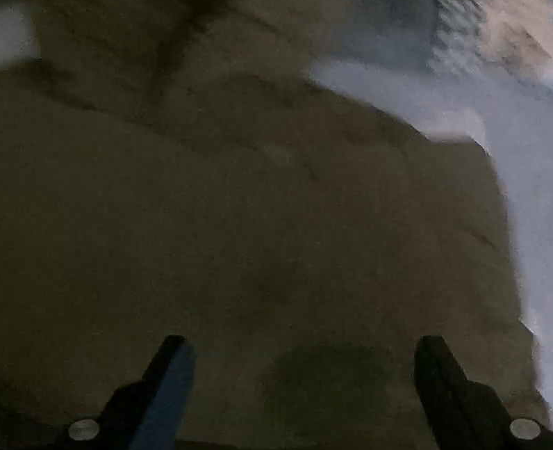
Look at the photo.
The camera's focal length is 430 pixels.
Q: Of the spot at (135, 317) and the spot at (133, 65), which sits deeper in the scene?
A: spot at (133, 65)
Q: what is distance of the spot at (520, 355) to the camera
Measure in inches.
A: 8.9
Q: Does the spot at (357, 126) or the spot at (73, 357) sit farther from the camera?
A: spot at (357, 126)
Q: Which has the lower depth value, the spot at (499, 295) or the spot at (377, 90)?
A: spot at (499, 295)
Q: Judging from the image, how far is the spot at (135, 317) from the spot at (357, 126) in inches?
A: 8.7
